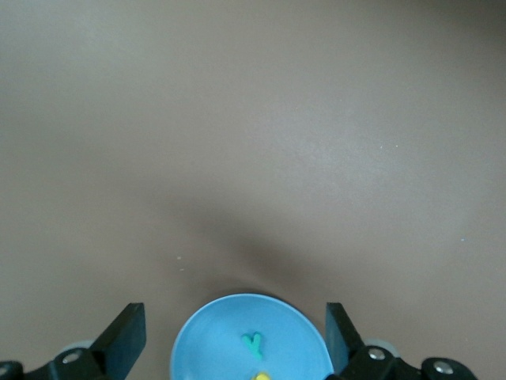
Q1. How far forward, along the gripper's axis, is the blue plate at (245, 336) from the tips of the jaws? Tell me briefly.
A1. 8.1 inches ahead.

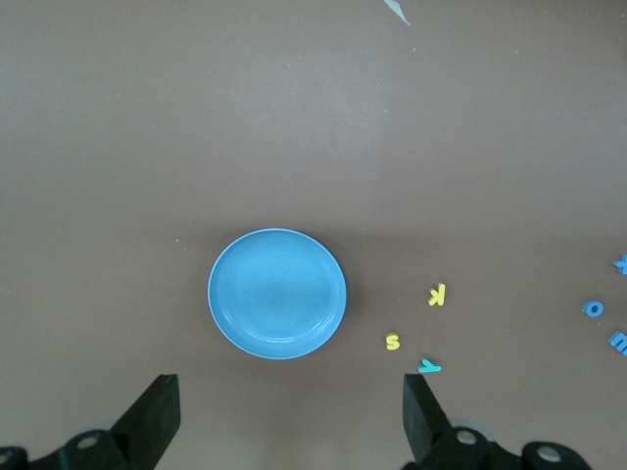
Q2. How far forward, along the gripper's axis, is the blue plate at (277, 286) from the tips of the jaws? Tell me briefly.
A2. 15.5 inches ahead.

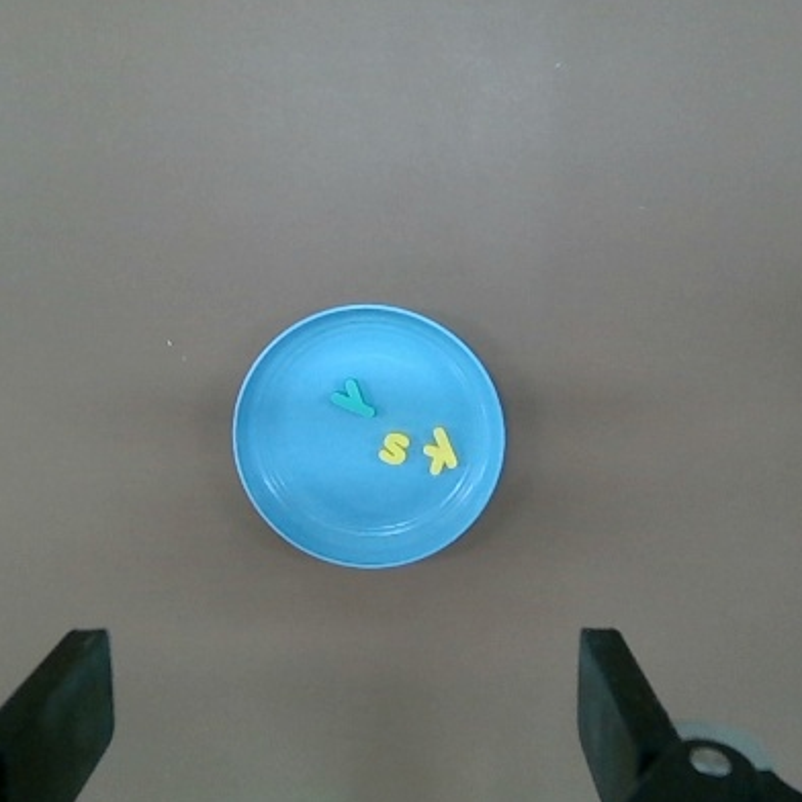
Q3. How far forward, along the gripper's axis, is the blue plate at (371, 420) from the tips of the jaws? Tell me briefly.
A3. 16.9 inches ahead.

